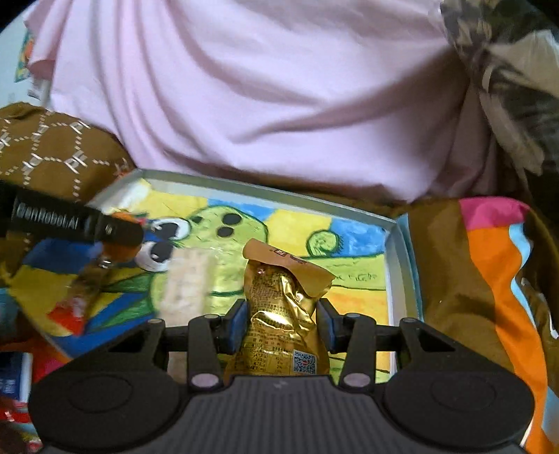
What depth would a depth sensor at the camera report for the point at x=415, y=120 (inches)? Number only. 13.5
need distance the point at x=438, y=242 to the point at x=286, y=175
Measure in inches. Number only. 8.4
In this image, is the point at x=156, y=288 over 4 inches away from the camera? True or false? True
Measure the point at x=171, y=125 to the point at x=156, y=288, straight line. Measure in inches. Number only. 10.0
